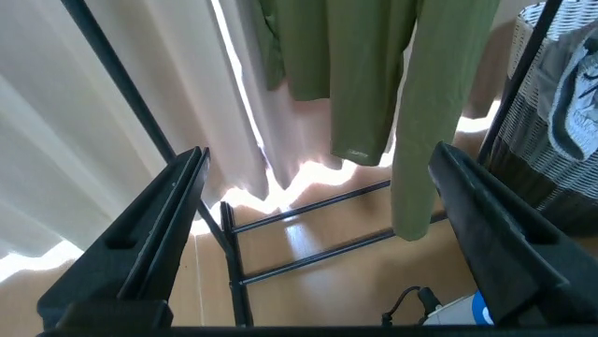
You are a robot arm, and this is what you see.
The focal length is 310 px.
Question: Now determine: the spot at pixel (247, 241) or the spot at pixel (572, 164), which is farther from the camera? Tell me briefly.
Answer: Probably the spot at pixel (247, 241).

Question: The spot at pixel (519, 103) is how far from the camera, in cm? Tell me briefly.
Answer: Around 68.5 centimeters.

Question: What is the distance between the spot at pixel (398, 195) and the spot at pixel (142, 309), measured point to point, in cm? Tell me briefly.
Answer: Estimated: 44.0 centimeters.

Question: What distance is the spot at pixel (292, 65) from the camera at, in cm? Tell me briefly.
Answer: Estimated at 57.9 centimeters.

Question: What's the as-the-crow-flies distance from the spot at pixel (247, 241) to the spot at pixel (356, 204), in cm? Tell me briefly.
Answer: 34.3 centimeters or so.

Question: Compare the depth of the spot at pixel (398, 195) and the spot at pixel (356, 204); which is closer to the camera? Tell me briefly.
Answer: Going with the spot at pixel (398, 195).

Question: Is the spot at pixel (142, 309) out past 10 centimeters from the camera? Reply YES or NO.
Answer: NO

